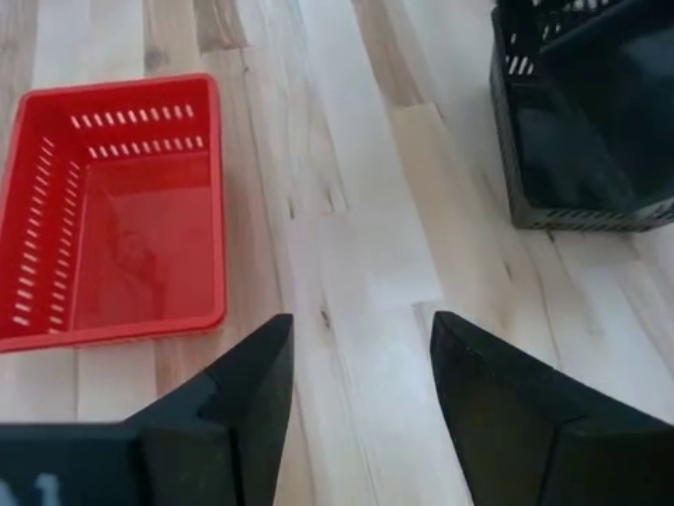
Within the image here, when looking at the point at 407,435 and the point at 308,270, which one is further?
the point at 308,270

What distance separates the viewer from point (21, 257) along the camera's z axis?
0.757 ft

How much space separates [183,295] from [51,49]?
25.1 cm

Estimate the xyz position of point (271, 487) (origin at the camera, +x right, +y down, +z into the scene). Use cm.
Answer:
(-1.2, 4.3, 8.3)

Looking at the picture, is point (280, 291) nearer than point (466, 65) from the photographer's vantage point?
Yes

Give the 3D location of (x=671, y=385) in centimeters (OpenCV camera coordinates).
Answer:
(18.7, 7.4, 26.1)

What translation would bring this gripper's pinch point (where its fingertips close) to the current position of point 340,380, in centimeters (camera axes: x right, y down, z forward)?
(-0.4, 5.2, 14.8)

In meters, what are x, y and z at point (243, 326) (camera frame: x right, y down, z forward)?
(-0.055, 0.043, 0.268)

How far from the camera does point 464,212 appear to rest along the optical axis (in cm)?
30.5

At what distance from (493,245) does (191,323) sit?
7.55 inches

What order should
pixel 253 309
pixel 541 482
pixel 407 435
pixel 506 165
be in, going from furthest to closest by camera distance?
pixel 506 165
pixel 253 309
pixel 407 435
pixel 541 482

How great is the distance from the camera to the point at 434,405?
9.97 inches

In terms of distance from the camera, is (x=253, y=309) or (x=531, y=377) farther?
(x=253, y=309)

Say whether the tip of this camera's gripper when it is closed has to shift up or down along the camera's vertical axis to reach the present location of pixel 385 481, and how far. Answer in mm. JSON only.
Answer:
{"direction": "down", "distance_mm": 98}

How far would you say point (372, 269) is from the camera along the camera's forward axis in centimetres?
28.6

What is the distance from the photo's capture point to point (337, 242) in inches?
11.55

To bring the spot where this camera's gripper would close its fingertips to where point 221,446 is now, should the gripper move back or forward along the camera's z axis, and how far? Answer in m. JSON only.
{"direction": "back", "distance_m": 0.057}

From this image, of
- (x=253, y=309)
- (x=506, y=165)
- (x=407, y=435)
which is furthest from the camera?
(x=506, y=165)

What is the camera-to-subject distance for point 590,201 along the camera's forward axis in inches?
12.03

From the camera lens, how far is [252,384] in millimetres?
69

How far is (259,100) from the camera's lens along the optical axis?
342 millimetres

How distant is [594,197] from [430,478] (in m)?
0.206

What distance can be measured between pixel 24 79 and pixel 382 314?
1.076ft

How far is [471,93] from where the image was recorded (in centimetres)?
34.8

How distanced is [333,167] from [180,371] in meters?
0.164

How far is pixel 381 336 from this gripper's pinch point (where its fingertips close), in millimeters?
163

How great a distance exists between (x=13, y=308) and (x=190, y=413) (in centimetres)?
21.1
